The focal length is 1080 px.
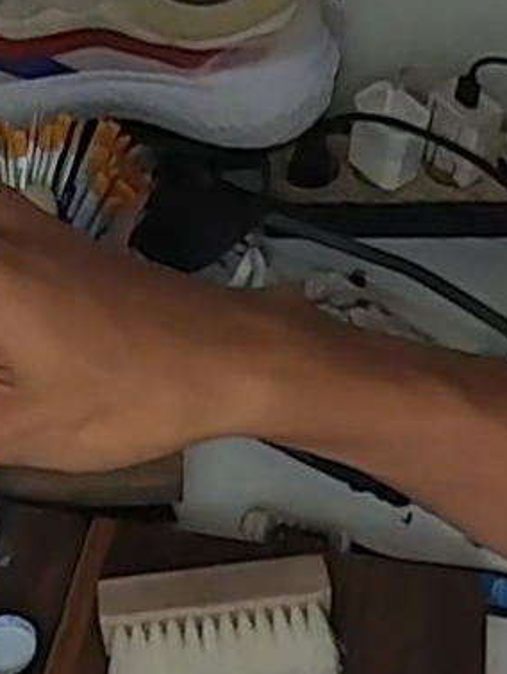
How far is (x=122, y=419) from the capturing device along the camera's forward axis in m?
0.304

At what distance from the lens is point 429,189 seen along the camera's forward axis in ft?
2.217

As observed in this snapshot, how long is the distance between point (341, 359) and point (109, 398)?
73 mm

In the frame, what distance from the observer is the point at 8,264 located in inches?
11.19

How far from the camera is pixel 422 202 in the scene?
0.680m

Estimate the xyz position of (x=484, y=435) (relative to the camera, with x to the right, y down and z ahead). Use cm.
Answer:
(6.9, 3.0, 34.0)

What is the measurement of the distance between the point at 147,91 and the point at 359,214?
155mm

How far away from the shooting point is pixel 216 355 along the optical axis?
308 mm

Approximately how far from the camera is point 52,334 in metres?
0.289

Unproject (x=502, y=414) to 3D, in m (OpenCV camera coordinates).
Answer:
(0.076, 0.024, 0.344)

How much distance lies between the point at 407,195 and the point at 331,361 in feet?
1.215

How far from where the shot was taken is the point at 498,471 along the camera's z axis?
0.343 metres

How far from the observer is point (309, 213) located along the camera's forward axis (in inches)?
26.87

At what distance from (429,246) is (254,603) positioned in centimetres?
32.5

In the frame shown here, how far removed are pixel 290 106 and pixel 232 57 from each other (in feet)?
0.146

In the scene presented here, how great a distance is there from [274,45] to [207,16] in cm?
4.2

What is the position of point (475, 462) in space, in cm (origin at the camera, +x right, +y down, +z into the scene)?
(6.7, 3.8, 34.1)

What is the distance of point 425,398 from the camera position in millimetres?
333

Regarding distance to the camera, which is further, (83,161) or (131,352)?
(83,161)
